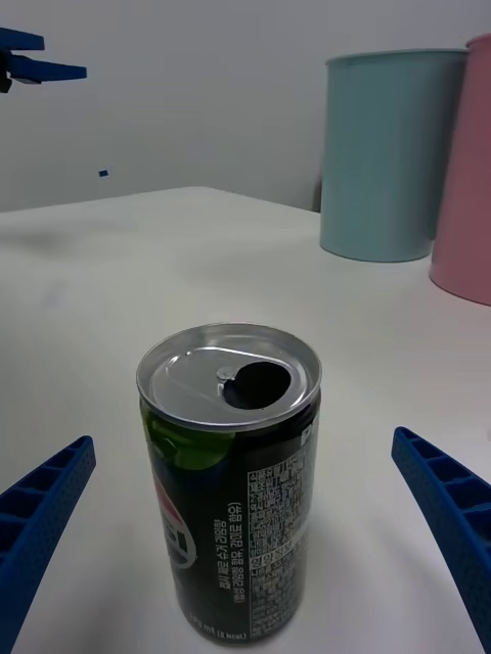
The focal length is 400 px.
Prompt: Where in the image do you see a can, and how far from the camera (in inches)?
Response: (230, 480), 4 inches

